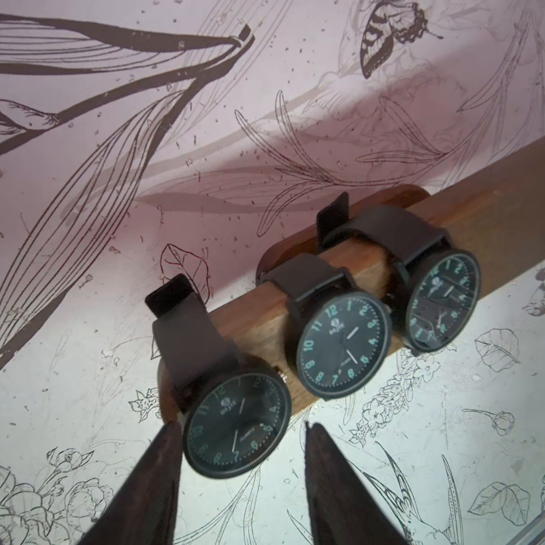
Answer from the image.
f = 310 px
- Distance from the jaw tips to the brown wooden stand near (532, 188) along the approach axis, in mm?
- The brown wooden stand near (532, 188): 69 mm.
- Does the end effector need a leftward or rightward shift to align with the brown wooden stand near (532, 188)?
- Easy: right.
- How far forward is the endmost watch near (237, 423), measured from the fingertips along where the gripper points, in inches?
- 0.2 in more.
